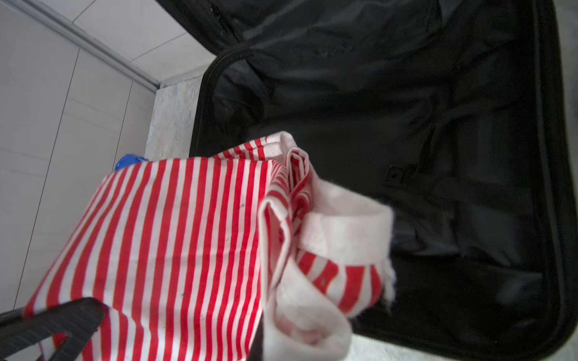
How far would I have to move to get from the surface at (339, 41) to the surface at (527, 32) in a straight line? Roughly is fine. About 17cm
Depth to the surface at (70, 130), please. Roughly is fine. About 51cm
Estimate how far from the lens the surface at (527, 32) is. Roughly is fine. About 19cm
Give me the range from the camera to the surface at (65, 66). Roughly is fine. About 51cm
What distance separates the surface at (339, 41) from the camera? Roughly is fine. About 28cm
So how far away from us is the surface at (274, 92) in this picture? Roughly is fine. About 37cm
